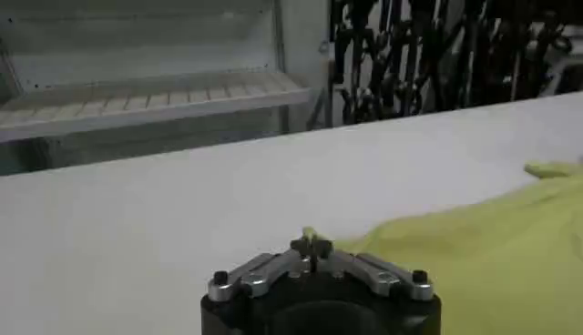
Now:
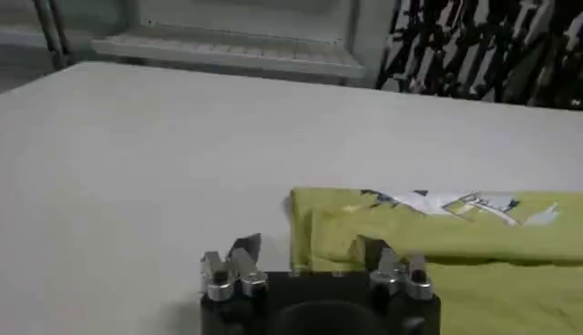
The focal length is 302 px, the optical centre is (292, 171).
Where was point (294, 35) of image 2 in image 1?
[219, 66]
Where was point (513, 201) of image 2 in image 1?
out of view
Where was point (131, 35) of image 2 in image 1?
[11, 110]
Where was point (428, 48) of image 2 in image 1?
[367, 55]
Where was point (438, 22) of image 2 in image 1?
[368, 26]
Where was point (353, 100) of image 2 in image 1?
[330, 152]
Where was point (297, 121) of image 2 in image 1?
[277, 219]
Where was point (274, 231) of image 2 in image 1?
out of view
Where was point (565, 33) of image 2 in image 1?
[479, 16]
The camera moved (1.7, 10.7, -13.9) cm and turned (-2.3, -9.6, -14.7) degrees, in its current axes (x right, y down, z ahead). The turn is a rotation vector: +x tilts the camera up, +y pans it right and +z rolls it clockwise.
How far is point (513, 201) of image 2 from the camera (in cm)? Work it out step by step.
Match in image 1: out of view, so can't triangulate
Depth by eye ~ 30.2 cm
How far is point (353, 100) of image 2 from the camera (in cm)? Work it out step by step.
Match in image 1: (330, 152)
Lens distortion: small
Without the rotation = (330, 152) rotated by (2.3, 9.6, 14.7) degrees = (388, 156)
Shift in y = 156 - 100 = 56 px
Pixels from centre = 156 - 171 = -15 px
Depth = (focal length * move down - pixels from centre * move ahead) / shift = (302 * 10.7 - (-15) * (-13.9)) / 56 = (3231.4 - 208.5) / 56 = 3022.9 / 56 = 54.0 cm
